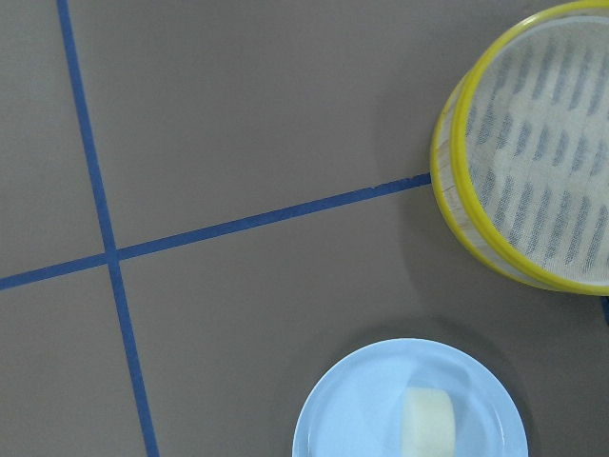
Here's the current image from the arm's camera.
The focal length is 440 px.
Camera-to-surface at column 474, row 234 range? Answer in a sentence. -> The camera is separated from the surface at column 474, row 234 by 12.7 inches.
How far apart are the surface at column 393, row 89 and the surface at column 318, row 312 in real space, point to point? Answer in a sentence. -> The distance separating the surface at column 393, row 89 and the surface at column 318, row 312 is roughly 7.9 inches.
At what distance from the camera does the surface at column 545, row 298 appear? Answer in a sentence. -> From the viewpoint of this photo, the surface at column 545, row 298 is 14.2 inches away.
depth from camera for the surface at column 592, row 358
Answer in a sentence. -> The distance from the camera to the surface at column 592, row 358 is 14.0 inches.
